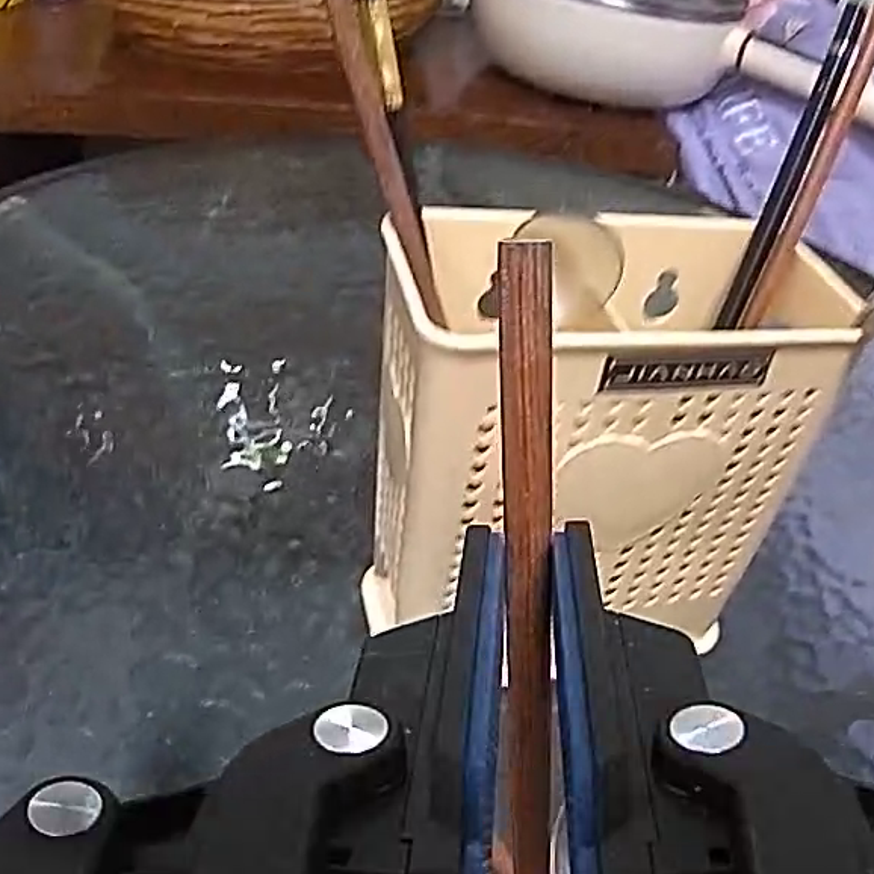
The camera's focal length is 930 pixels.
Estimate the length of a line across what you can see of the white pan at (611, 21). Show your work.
True size ≈ 27.5 cm
Edge pixels: (471, 3), (749, 3)
Size in the image = 749 - 471 = 278 px
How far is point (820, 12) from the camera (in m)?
0.973
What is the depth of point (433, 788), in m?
0.074
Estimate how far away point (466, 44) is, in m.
1.012
